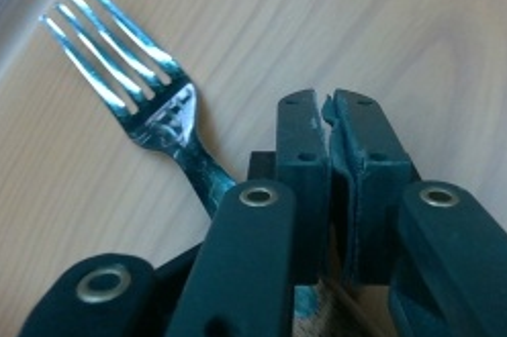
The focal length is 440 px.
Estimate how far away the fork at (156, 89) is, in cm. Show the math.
True size ≈ 2.4 cm
Opposite edges: (118, 119), (183, 69)
Apparent size = √((183 − 118)² + (119 − 69)²) = 82 px
Distance = focal length × true size ÷ apparent size = 440 × 2.4 ÷ 82 = 12.9 cm
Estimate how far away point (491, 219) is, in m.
0.069
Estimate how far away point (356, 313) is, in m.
0.088
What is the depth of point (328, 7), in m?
0.129
